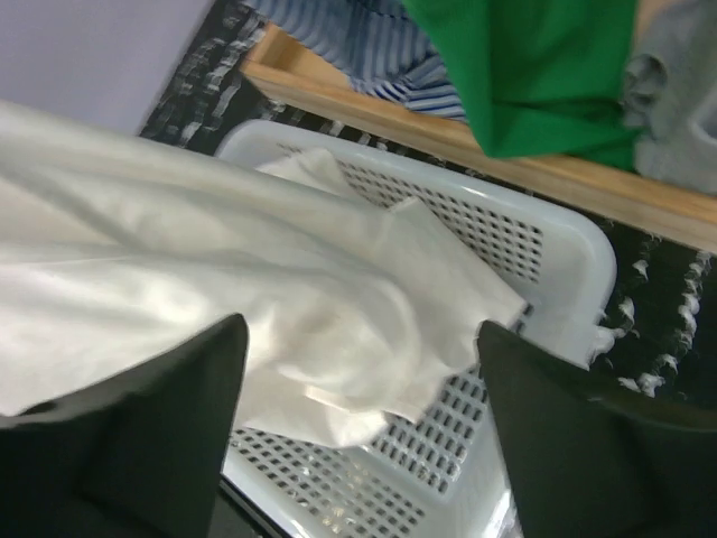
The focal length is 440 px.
the white garment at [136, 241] L-R distance from jaws = 12.3 cm to the left
fingertip approach offset of the white basket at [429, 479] = 2.0 cm
forward TCP travel left to the white garment = 8.7 cm
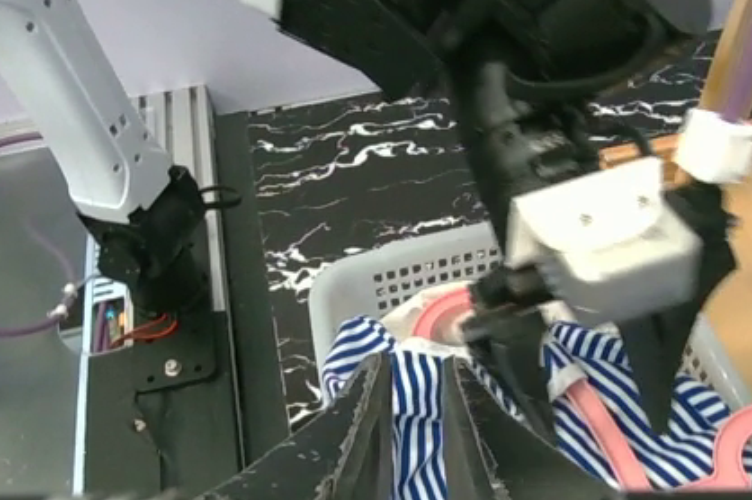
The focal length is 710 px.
the basket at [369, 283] L-R distance from jaws = 3.5 cm to the left
fingertip approach offset of the striped cloth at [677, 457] = 10.6 cm
forward TCP travel left to the basket = 26.6 cm
